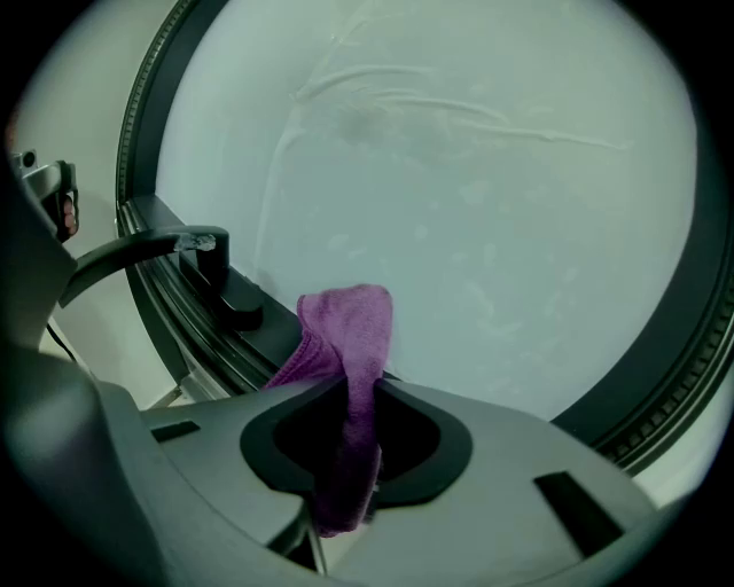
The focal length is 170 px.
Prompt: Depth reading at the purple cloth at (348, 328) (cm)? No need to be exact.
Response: 11 cm.

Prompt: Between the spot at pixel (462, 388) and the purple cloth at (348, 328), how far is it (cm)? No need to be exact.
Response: 12 cm.

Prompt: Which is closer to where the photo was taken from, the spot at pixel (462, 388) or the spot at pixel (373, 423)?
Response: The spot at pixel (373, 423).

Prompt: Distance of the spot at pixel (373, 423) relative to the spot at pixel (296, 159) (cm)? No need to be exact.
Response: 19 cm.

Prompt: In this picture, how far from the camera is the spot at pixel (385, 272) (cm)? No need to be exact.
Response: 12 cm.

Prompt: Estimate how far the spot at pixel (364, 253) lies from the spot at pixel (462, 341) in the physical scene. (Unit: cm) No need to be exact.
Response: 10 cm.

